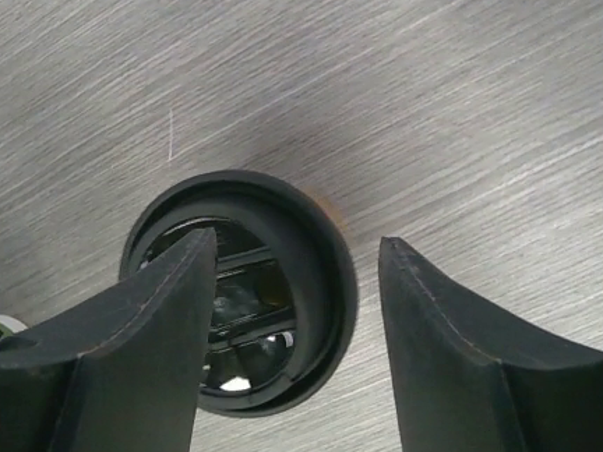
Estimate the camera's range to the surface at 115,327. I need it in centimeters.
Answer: Around 8.5cm
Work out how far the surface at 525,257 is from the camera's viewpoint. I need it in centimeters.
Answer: Around 26.8cm
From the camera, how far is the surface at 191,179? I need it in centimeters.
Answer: Around 19.5cm
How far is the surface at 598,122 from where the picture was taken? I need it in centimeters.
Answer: Around 25.2cm
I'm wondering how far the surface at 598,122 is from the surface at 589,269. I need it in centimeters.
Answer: Around 7.1cm
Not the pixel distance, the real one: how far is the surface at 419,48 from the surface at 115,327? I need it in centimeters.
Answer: Around 22.2cm
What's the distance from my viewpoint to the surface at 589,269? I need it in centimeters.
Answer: Around 26.3cm
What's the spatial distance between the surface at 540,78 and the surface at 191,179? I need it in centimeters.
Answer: Around 17.2cm
